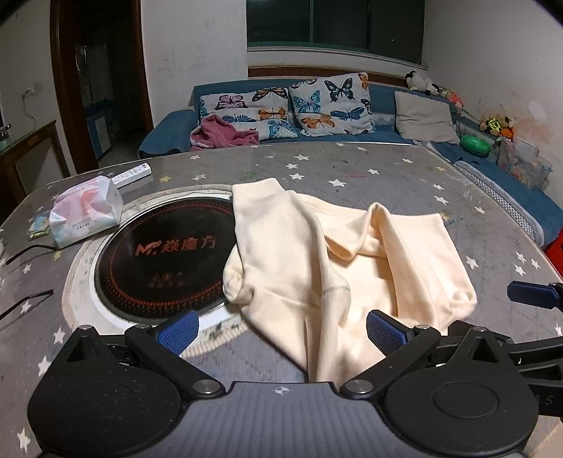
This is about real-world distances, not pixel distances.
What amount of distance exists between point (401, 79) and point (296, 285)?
2.577m

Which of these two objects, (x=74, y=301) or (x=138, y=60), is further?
(x=138, y=60)

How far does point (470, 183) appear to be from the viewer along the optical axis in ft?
1.553

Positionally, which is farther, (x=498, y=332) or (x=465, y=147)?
(x=465, y=147)

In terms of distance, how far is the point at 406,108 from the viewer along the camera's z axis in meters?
1.727

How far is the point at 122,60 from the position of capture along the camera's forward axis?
227.3 cm

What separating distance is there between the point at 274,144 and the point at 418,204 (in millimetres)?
353

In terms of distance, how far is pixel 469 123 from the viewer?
1.703m

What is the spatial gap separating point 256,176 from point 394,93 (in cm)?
195.0

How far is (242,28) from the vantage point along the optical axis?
138.9 centimetres

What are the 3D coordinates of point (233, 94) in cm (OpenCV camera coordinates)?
(-33.5, -103.9, 154.3)

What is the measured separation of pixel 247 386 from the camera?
0.201 feet

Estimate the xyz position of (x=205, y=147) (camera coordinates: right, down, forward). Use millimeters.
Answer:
(-423, -544, 1309)

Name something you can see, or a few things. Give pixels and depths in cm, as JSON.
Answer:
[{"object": "inset cooktop", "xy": [165, 261], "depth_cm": 30.1}]

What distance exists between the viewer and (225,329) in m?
0.229

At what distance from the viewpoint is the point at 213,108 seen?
5.037 feet

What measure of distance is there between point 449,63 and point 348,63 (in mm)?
1124

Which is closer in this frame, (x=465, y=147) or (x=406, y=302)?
(x=406, y=302)
